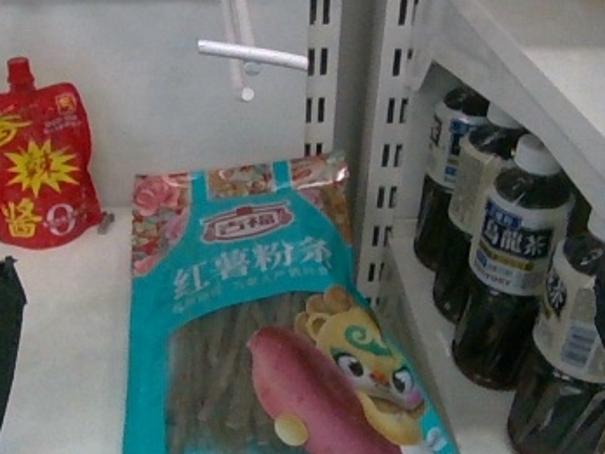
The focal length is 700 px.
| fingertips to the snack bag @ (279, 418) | 13.5 in |
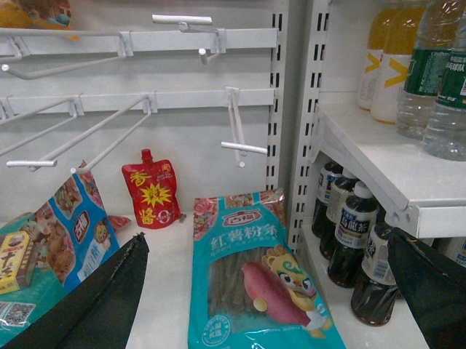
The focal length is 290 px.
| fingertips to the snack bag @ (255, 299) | 13.5 in |
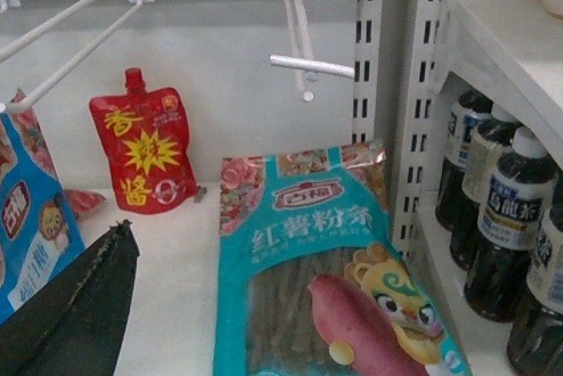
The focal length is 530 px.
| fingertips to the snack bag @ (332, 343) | 13.5 in |
